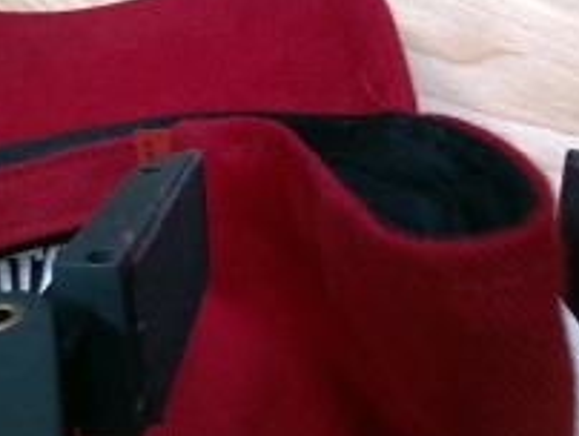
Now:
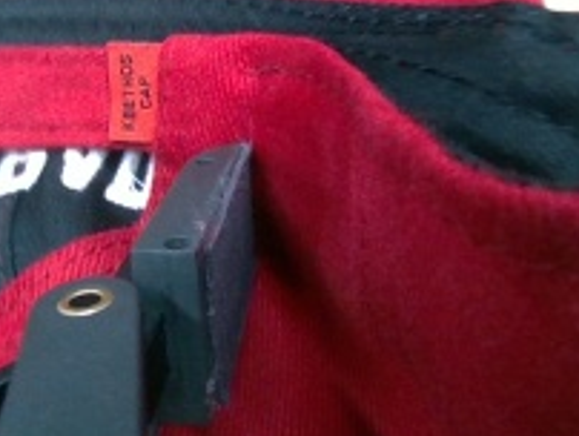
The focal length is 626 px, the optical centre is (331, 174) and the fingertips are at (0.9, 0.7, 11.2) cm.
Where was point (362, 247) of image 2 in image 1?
[334, 279]
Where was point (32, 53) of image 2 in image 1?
[85, 151]
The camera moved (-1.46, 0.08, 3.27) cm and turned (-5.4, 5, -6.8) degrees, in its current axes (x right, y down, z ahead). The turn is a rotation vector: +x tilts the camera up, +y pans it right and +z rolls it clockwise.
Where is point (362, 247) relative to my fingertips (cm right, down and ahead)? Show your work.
In image 1: (334, 279)
Lens distortion: small
Without the rotation = (334, 279) rotated by (5.4, -5, 6.8) degrees = (271, 216)
Shift in x = 271 - 362 = -91 px
Pixels from centre = 271 - 331 = -60 px
Depth = (focal length * move right - pixels from centre * move ahead) / shift = (626 * (-1.46) - (-60) * 3.27) / (-91) = (-913.96 - (-196.2)) / (-91) = -717.76 / (-91) = 7.9 cm
Right of the camera = (x - centre x) * depth / focal length = (362 - 331) * 7.9 / 626 = 0.4 cm
Down from the camera = (y - centre y) * depth / focal length = (247 - 174) * 7.9 / 626 = 0.9 cm
Offset = (right, down, depth) - fingertips = (0.4, 0.9, 7.9) - (0.9, 0.7, 11.2) = (-0.5, 0.2, -3.3) cm
Would closing now pinch that exact spot? maybe
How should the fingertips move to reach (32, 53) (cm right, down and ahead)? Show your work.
In image 1: (85, 151)
Lens distortion: small
Without the rotation = (85, 151) rotated by (5.4, -5, 6.8) degrees = (25, 56)
Shift in x = 25 - 32 = -7 px, too small to triangulate
Depth: about 11.2 cm
Right of the camera = (x - centre x) * depth / focal length = (32 - 331) * 11.2 / 626 = -5.3 cm
Down from the camera = (y - centre y) * depth / focal length = (53 - 174) * 11.2 / 626 = -2.2 cm
Offset = (right, down, depth) - fingertips = (-5.3, -2.2, 11.2) - (0.9, 0.7, 11.2) = (-6.2, -2.9, 0.0) cm
Would closing now pinch that exact spot? no
